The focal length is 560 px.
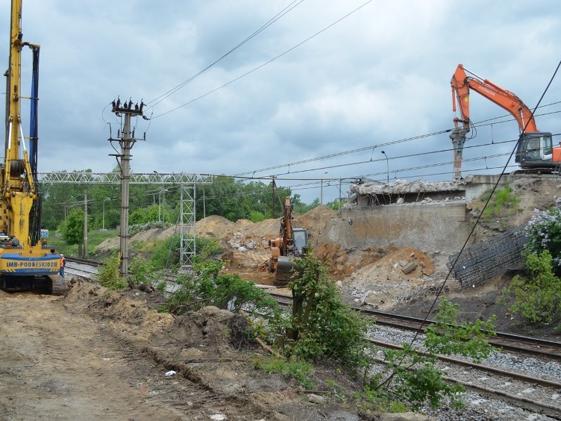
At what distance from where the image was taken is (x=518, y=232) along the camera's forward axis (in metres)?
22.6

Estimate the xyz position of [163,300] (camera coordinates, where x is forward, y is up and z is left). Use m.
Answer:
(15.79, -2.52, 3.29)

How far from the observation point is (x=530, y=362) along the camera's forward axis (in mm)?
12605

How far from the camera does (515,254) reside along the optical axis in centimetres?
2211

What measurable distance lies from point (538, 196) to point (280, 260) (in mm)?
12790

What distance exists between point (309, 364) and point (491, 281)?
14.5 m

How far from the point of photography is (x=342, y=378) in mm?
9435

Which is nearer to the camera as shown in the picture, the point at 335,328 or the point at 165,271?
the point at 335,328

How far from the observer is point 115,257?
20361mm

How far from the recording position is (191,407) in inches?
297

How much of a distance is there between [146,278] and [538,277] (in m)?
12.0

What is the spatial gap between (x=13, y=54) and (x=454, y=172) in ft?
71.8

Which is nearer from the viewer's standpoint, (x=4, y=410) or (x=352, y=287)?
(x=4, y=410)

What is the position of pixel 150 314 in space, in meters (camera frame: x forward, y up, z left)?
(13.82, -2.56, 3.19)

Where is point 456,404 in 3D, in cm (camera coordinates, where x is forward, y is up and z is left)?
(874, -304, -276)

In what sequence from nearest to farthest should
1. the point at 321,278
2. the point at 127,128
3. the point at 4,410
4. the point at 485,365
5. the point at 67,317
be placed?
1. the point at 4,410
2. the point at 321,278
3. the point at 485,365
4. the point at 67,317
5. the point at 127,128

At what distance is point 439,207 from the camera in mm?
26967

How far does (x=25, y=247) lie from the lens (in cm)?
2270

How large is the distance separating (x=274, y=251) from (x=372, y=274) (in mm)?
7583

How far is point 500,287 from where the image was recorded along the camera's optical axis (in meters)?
21.1

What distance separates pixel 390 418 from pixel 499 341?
8.92 m

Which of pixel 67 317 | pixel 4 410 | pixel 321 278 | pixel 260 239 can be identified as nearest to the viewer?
pixel 4 410
